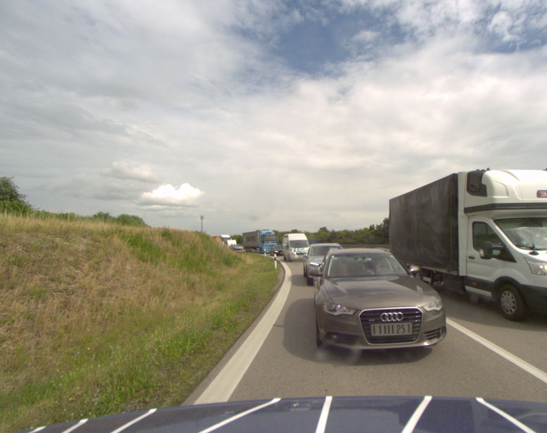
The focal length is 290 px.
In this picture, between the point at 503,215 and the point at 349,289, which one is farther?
the point at 503,215

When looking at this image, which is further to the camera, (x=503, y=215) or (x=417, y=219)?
(x=417, y=219)

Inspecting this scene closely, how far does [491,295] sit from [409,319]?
3307mm

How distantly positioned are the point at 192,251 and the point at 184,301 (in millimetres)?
9362

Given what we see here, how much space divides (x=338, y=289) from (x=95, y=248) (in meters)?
10.4

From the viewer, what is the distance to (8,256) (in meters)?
8.47

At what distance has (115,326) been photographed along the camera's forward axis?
769 cm

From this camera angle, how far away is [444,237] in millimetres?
6663

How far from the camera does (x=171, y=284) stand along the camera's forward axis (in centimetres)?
1220

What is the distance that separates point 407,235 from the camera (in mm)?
8858

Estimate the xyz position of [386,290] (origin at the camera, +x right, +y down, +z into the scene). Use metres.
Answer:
(1.71, 1.10, 4.08)

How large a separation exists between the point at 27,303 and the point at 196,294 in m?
5.32

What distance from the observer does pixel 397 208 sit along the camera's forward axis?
9768 millimetres

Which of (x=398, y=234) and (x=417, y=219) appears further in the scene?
(x=398, y=234)

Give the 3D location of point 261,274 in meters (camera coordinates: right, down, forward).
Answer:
(-0.53, 3.55, 18.09)

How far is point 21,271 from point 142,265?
4877 mm

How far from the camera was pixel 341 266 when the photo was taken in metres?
5.52

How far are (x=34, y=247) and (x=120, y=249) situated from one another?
3767mm

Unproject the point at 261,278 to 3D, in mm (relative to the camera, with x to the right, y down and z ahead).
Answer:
(-429, 3122, 14819)

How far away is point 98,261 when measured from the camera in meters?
10.7

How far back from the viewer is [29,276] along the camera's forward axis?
8112mm

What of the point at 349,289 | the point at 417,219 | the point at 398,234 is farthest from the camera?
the point at 398,234

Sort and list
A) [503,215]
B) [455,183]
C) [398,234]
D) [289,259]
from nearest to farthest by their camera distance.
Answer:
[503,215]
[455,183]
[398,234]
[289,259]
